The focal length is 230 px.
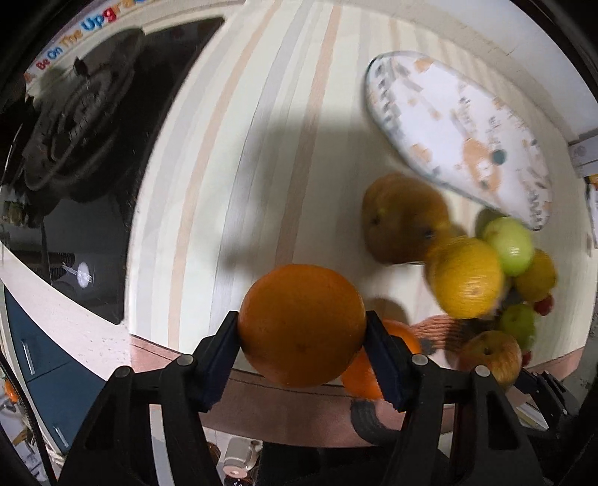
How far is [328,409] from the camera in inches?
7.02

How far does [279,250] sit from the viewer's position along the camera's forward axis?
177mm

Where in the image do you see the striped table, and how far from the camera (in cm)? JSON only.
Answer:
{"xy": [262, 150], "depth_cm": 17.7}

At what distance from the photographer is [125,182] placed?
171mm

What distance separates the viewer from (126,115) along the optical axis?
0.553 ft

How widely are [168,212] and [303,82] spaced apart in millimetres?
177

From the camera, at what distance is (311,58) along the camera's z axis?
0.18m

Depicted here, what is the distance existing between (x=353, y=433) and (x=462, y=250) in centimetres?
20.2

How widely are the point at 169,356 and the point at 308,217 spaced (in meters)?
0.18

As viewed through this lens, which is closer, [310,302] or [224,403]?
[310,302]

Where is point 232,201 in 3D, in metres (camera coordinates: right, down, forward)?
(-0.055, -0.042, 0.176)

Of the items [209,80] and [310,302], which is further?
[209,80]

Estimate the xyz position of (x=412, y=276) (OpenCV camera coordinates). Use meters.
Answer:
(0.095, 0.019, 0.179)

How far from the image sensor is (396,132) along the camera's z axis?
169 millimetres

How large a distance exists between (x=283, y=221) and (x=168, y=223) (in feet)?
0.33

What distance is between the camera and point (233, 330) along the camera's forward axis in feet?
0.31

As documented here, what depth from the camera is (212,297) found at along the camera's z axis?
0.579 ft

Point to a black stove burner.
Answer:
(75, 123)
